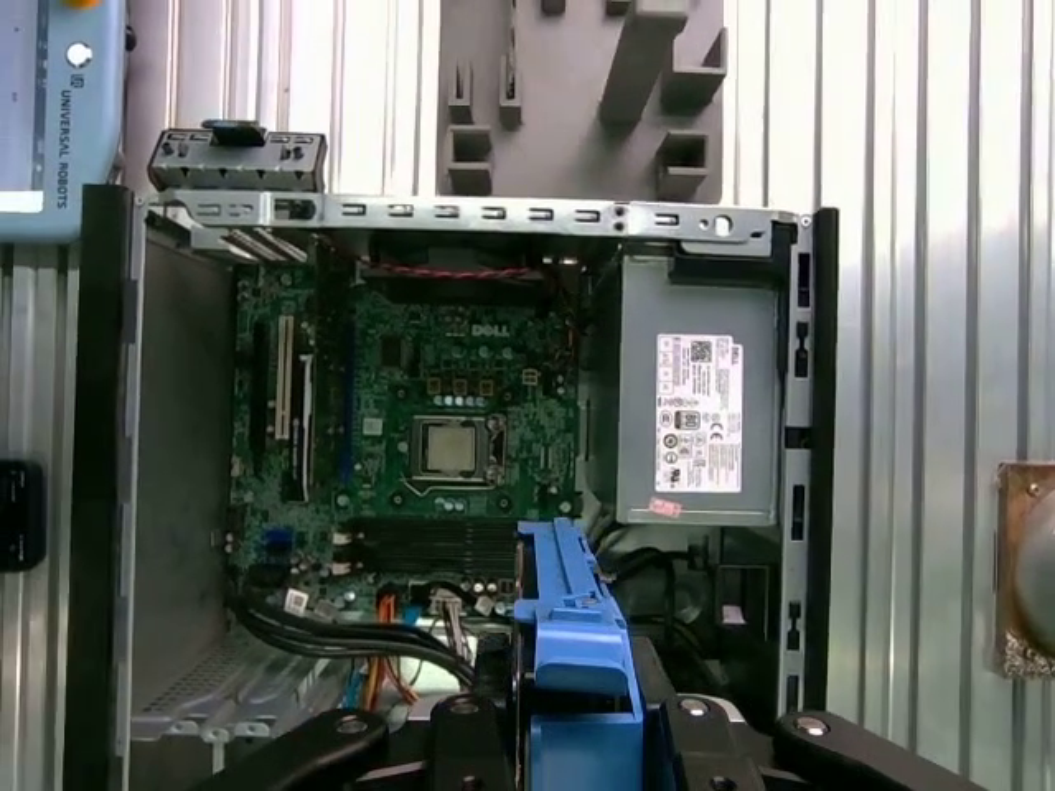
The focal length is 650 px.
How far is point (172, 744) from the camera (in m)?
0.32
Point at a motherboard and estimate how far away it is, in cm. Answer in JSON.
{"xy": [407, 411], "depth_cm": 46.0}
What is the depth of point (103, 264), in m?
0.30
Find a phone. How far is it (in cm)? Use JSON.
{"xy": [23, 519], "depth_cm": 45.9}
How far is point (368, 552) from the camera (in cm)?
45.3
